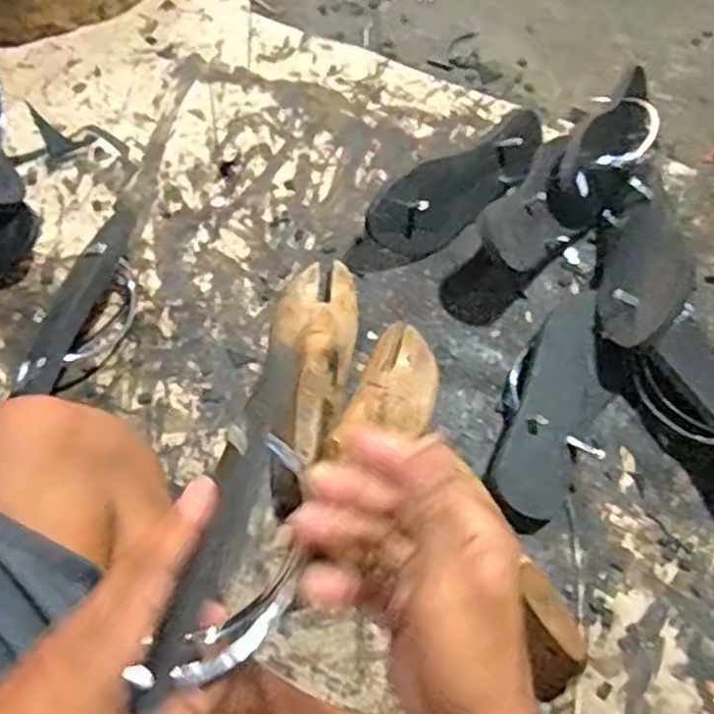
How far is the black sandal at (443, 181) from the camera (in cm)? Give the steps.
Opposite edges: (379, 245), (537, 113)
Physical size ≈ 21.2 cm
Size in the image = √((537 - 379)² + (245 - 113)²) = 206 px
Focal length ≈ 740 px
Depth = focal length × physical size / size in the image = 740 × 21.2 / 206 = 76.2 cm
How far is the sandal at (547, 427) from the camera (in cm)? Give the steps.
Opposite edges: (595, 292), (496, 501)
Physical size ≈ 21.7 cm
Size in the image = √((595 - 496)² + (501 - 292)²) = 231 px
Depth = focal length × physical size / size in the image = 740 × 21.7 / 231 = 69.5 cm
